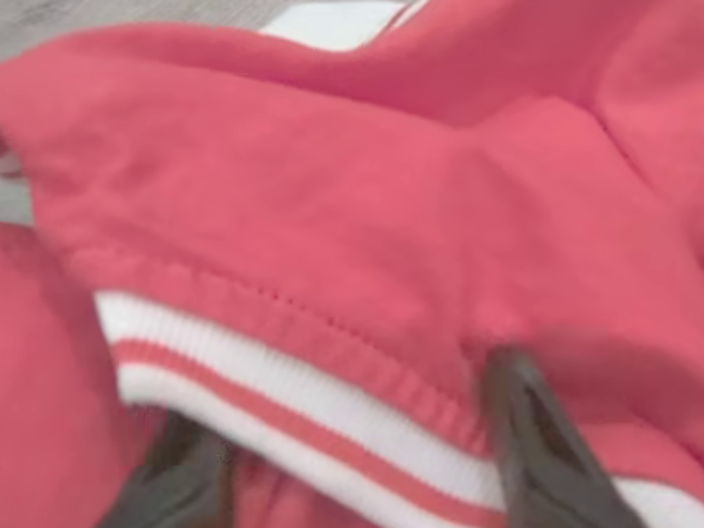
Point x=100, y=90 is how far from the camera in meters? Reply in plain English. The depth is 0.118 meters.
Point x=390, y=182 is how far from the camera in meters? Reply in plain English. The depth is 0.116 meters.
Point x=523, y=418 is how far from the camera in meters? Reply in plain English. The depth is 0.093 meters.
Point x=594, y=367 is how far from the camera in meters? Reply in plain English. The depth is 0.105 meters.
